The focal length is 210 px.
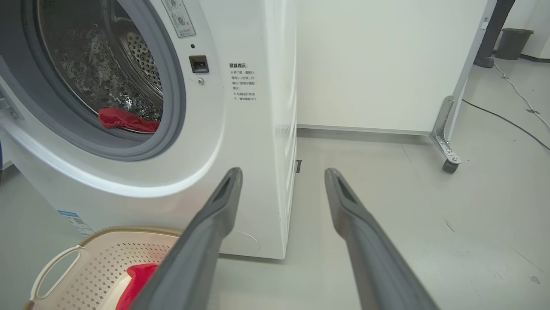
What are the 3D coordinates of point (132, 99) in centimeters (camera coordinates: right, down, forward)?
(-39.8, -19.8, 58.3)

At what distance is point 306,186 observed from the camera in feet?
2.293

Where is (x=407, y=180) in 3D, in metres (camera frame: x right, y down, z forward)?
(0.444, 0.034, 0.694)

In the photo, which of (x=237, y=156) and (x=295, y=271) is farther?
(x=295, y=271)

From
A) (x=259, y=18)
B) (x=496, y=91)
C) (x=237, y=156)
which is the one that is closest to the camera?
(x=259, y=18)

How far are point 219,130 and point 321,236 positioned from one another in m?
0.390

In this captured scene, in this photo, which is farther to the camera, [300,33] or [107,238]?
[300,33]

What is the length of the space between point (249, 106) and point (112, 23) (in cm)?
59.0

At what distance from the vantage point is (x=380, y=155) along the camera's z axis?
81.6 centimetres

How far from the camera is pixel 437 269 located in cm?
45.8

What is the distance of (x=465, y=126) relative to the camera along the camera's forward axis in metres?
0.956

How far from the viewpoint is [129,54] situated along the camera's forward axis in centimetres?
59.2

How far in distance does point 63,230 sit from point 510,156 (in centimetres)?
154.8

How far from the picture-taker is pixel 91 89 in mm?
464

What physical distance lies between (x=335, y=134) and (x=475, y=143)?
0.576 meters

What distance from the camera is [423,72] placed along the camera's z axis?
0.685m

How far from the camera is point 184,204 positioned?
38.5 centimetres

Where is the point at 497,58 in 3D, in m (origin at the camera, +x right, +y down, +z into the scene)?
(2.239, -1.116, 1.971)

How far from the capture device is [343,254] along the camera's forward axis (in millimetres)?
502

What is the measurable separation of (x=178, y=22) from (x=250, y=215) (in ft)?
0.990

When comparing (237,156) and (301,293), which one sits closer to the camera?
(237,156)

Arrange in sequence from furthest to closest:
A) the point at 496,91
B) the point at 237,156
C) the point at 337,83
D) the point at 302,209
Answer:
the point at 496,91 → the point at 337,83 → the point at 302,209 → the point at 237,156

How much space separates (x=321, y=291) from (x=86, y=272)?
1.576 feet
